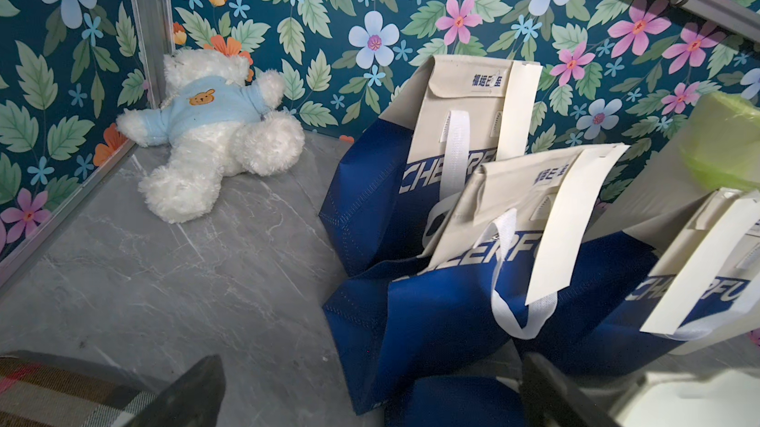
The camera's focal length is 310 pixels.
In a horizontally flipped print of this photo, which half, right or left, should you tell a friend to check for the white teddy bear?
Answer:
Right
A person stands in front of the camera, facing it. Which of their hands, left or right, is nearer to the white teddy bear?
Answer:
Right
